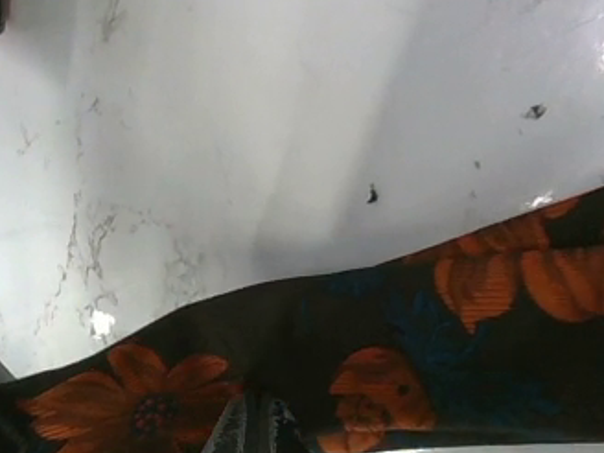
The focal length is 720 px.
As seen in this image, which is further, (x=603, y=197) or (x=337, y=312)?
(x=337, y=312)

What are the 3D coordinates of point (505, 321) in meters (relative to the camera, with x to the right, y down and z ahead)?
(0.030, 0.014, 0.106)

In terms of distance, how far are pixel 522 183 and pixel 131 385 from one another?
3.04 inches

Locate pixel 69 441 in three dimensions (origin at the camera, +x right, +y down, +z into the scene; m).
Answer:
(-0.042, 0.039, 0.126)

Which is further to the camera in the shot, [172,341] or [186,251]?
[186,251]

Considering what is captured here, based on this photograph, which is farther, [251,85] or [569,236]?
[251,85]

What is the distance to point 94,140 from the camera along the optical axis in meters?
0.180

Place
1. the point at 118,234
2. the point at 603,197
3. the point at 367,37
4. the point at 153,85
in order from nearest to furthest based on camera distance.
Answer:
the point at 603,197 < the point at 367,37 < the point at 153,85 < the point at 118,234

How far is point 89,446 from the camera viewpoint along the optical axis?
0.417 ft

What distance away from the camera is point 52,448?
0.124 m

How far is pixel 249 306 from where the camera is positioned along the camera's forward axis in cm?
14.0

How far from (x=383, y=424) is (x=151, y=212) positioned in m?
0.080

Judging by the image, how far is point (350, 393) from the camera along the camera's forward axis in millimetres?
127

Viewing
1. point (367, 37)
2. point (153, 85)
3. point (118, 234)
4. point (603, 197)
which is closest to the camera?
point (603, 197)

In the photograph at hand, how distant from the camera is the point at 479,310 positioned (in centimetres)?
10.9

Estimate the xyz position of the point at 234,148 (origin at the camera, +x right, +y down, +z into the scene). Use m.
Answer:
(-0.014, -0.016, 0.151)

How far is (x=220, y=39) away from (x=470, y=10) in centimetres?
5.2

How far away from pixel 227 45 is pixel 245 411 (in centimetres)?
7.1

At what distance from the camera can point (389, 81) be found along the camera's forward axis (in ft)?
0.410

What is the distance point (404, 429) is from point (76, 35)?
11.8 cm

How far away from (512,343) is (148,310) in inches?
4.23

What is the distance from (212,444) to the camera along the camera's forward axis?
0.112 metres

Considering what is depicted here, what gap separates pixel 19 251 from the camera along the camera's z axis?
8.66 inches
